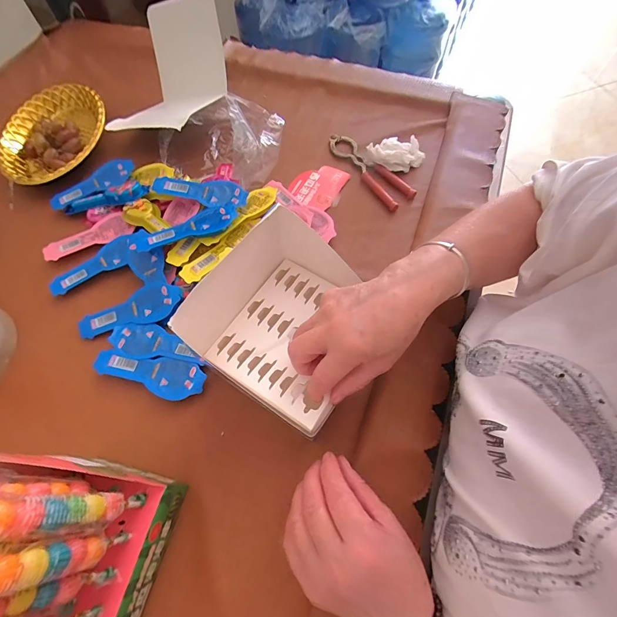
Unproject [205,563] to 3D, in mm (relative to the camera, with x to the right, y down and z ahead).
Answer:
(-90, 223, 292)

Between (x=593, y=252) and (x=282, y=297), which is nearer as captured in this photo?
(x=593, y=252)

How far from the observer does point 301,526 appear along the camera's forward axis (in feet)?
0.81

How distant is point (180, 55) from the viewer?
1.754ft

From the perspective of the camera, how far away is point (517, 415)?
0.24 m

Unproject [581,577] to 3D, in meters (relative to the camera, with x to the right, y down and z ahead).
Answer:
(0.147, 0.145, 0.180)

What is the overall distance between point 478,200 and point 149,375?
0.47m

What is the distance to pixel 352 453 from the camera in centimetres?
33.0

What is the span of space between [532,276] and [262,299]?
0.26m

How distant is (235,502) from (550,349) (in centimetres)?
29.9

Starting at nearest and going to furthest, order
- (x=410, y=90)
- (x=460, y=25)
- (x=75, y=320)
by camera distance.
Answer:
(x=75, y=320) → (x=410, y=90) → (x=460, y=25)

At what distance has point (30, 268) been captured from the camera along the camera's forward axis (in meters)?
0.44

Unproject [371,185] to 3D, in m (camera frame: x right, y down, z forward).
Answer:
(0.090, -0.174, 0.474)

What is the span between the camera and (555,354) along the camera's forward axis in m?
0.24

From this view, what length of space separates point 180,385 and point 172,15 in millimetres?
546

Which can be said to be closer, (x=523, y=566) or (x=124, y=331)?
(x=523, y=566)

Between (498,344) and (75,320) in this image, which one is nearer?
(498,344)

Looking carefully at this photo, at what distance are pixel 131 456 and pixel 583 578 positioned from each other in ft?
1.20

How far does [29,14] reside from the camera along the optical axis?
2.905 feet

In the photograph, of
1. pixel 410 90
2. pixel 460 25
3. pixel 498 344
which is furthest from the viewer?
pixel 460 25

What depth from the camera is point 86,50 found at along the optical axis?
2.160 feet

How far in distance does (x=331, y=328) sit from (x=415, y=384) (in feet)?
0.45

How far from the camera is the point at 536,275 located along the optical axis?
300mm
